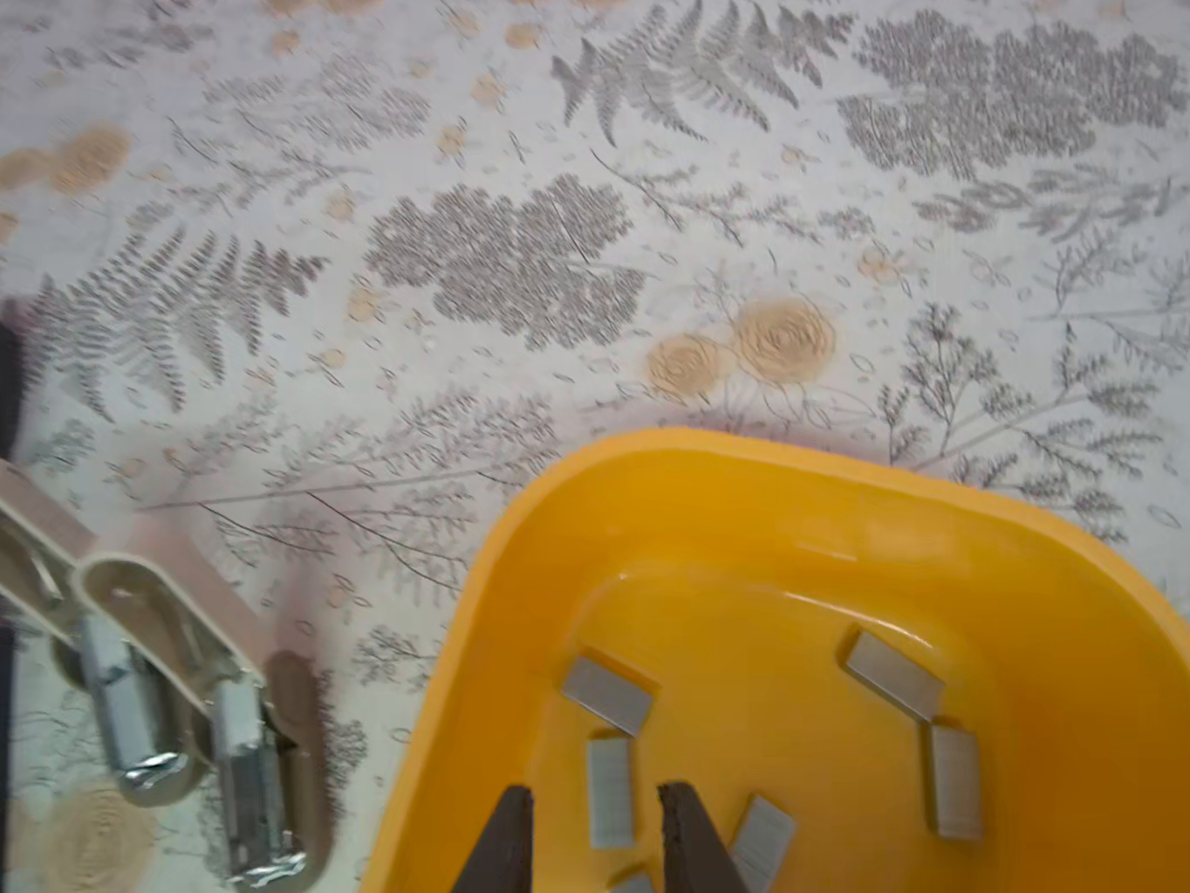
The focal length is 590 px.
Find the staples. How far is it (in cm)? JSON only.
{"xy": [608, 697], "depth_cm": 18.4}
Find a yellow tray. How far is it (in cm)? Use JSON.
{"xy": [767, 448], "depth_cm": 14.5}
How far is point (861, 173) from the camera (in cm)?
26.2
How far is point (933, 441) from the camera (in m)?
0.213
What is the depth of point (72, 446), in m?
0.244
